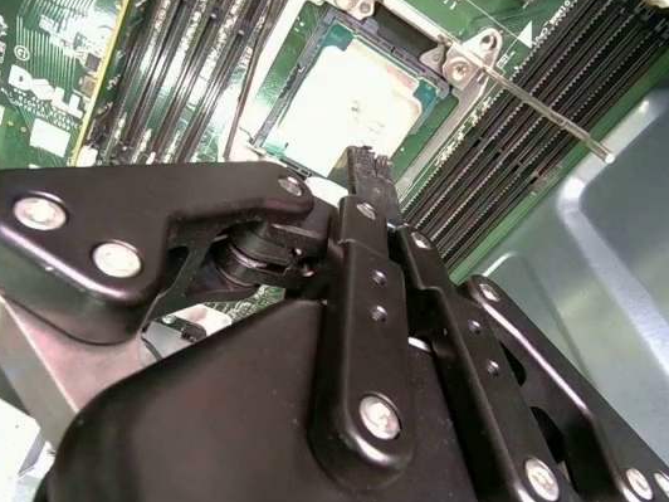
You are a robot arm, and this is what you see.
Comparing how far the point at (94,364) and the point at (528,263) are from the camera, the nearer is the point at (94,364).
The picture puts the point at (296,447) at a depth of 2.6 inches.
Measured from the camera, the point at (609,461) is 3.6 inches away.
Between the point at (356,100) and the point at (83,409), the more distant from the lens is the point at (356,100).
